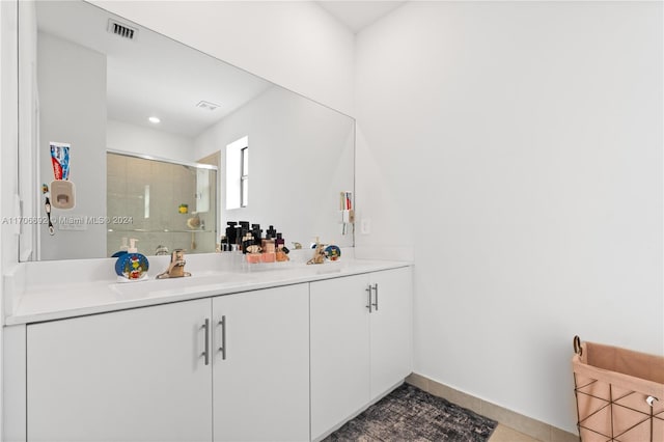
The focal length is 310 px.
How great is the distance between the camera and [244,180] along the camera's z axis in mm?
1699

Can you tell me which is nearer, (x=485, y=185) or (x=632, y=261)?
(x=632, y=261)

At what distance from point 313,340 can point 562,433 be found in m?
1.22

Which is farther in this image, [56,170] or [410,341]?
[410,341]

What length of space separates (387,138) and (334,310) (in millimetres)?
1305

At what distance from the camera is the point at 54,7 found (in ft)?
3.80

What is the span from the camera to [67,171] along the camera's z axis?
1170 mm

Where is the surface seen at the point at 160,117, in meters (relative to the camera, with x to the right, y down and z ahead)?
(-0.80, -0.48, 1.42)

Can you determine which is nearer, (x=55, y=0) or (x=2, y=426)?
(x=2, y=426)

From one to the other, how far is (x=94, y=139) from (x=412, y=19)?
2003 mm

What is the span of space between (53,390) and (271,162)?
4.60 feet

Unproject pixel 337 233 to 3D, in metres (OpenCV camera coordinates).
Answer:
(0.04, 0.10, 2.26)

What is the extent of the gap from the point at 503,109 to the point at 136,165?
1830 millimetres

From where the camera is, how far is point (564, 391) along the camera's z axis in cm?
140

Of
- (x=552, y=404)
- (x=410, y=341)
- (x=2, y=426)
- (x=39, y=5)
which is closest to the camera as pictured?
(x=2, y=426)

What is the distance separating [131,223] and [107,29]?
2.65ft

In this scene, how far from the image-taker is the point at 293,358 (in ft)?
4.05

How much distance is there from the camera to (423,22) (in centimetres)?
201

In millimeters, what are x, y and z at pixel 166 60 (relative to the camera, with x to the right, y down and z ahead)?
(-778, -753, 1441)

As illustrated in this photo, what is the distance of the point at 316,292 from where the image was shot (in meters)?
1.34

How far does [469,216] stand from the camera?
1.74 meters

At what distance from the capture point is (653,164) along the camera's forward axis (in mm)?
1231

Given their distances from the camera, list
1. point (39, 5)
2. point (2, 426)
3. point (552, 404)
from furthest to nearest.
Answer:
point (552, 404), point (39, 5), point (2, 426)
